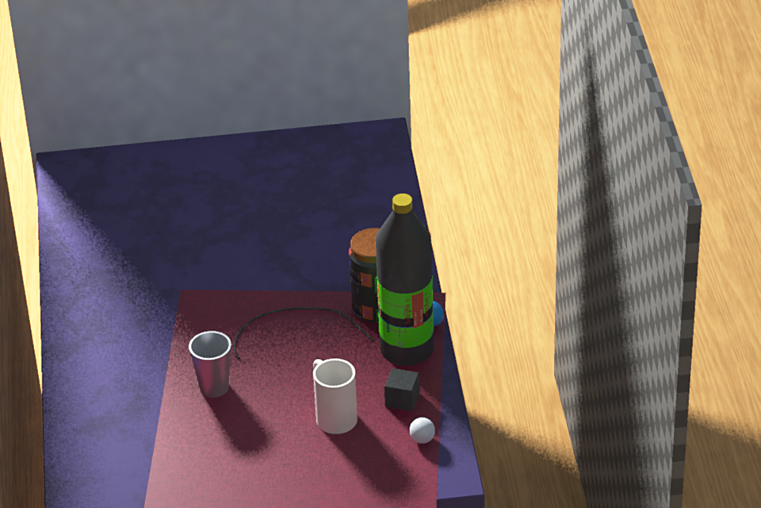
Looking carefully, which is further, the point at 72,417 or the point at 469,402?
the point at 469,402

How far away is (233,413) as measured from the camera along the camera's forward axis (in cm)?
401.7

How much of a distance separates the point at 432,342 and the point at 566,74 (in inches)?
26.68

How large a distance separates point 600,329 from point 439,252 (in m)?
1.004

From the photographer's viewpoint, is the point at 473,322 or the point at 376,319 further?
the point at 473,322

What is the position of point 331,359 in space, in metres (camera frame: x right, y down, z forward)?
(-0.077, 0.165, 3.958)

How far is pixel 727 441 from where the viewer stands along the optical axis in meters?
4.922

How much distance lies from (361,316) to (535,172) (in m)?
1.492

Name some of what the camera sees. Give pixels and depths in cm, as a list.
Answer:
- mug (334,395): 392.0 cm
- ball (422,430): 392.5 cm

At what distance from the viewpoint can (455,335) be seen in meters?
5.182

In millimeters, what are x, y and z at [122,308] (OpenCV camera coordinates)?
(-432, 91, 4218)

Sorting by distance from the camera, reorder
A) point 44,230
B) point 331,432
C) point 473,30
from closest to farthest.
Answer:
point 331,432 → point 44,230 → point 473,30

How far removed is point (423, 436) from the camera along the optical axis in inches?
154.59

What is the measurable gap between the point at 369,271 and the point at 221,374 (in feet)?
0.975

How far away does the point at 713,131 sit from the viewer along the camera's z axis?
567.6cm

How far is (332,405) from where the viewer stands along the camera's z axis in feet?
12.907

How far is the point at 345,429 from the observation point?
397.2cm

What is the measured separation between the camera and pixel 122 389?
406.8 cm
